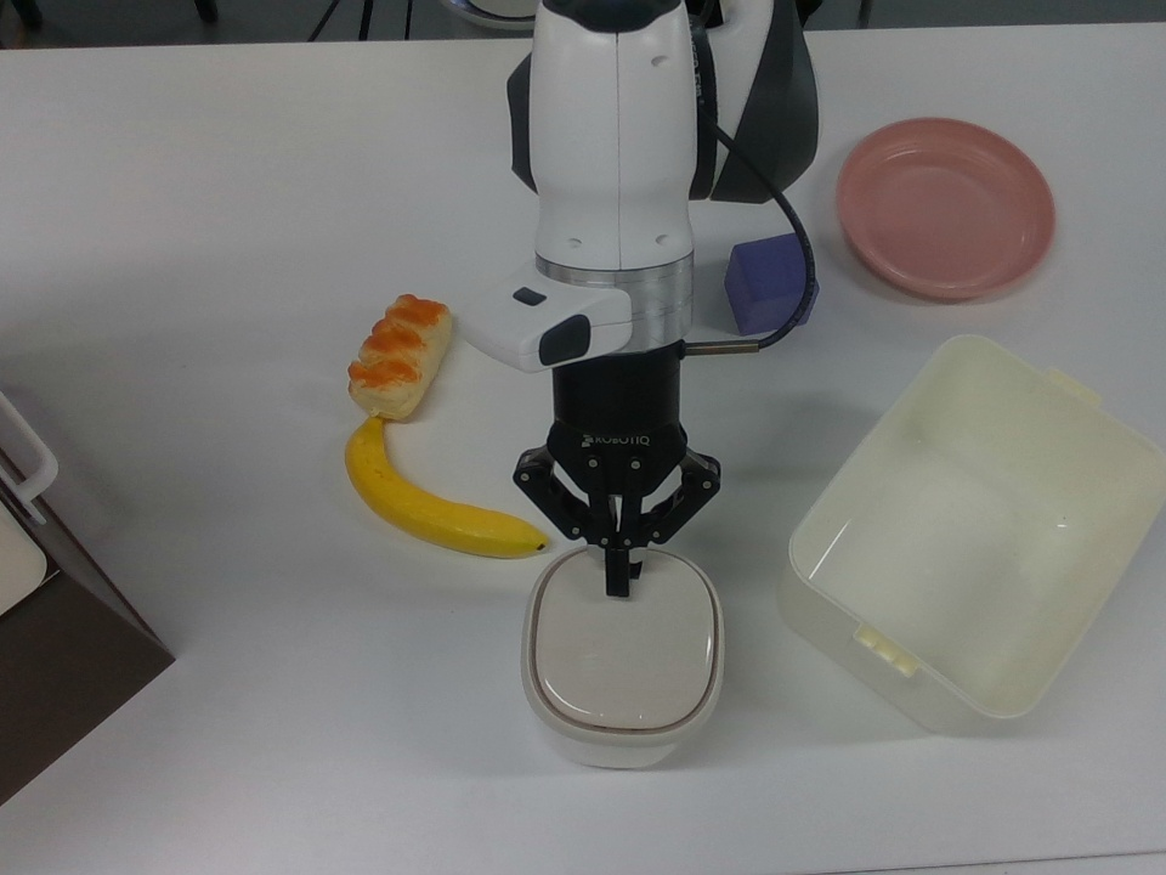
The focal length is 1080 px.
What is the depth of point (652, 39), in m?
0.518
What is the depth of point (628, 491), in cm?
65.0
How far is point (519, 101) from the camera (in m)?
0.598
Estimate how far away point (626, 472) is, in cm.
64.2
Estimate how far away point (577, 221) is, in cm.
55.7
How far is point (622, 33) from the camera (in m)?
0.514
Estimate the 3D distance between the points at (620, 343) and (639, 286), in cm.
3.2
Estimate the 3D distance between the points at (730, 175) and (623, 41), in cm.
14.0
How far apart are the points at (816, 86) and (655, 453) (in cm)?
23.3
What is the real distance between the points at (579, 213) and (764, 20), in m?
0.175
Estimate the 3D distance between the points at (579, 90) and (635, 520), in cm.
26.1
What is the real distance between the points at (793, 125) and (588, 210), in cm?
14.7
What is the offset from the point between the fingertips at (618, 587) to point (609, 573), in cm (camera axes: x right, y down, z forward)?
-0.6, -1.2, -1.7
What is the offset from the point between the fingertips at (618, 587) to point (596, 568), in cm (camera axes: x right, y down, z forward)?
-1.4, -1.4, -1.3
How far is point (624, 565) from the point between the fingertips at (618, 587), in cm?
2.7
